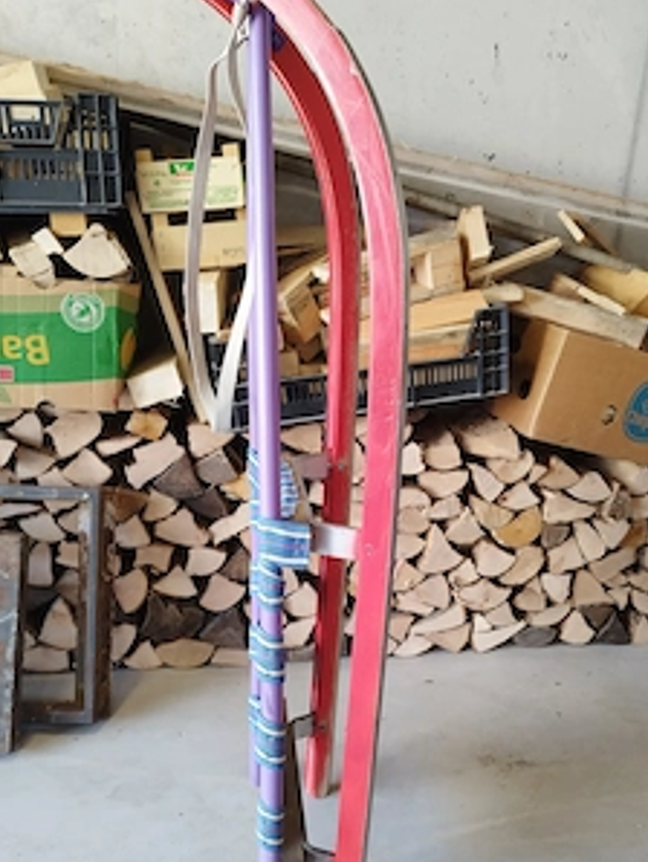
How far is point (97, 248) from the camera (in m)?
1.642
